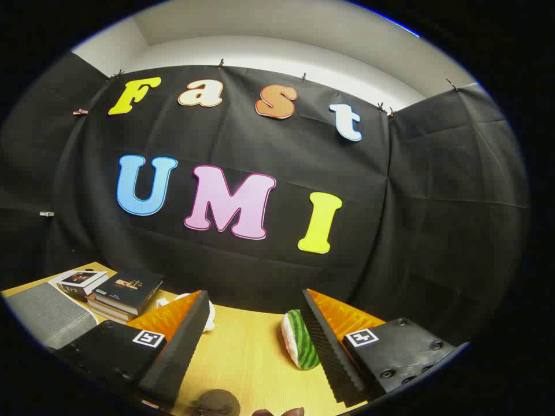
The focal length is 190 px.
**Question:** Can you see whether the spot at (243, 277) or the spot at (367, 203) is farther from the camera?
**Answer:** Of the spot at (243, 277) and the spot at (367, 203), the more distant from the viewpoint is the spot at (367, 203).

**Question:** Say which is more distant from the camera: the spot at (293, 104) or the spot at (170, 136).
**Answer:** Of the pair the spot at (293, 104) and the spot at (170, 136), the one farther out is the spot at (293, 104).

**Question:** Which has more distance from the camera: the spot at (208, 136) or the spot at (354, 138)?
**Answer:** Of the two, the spot at (354, 138) and the spot at (208, 136), the farther is the spot at (354, 138).

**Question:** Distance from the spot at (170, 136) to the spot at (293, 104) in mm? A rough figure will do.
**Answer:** The spot at (170, 136) lies at a distance from the spot at (293, 104) of about 633 mm.

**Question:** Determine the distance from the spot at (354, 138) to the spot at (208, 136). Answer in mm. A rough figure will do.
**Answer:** The distance separating the spot at (354, 138) and the spot at (208, 136) is roughly 735 mm.

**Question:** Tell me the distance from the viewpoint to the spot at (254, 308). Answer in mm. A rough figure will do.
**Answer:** The camera is separated from the spot at (254, 308) by 804 mm.

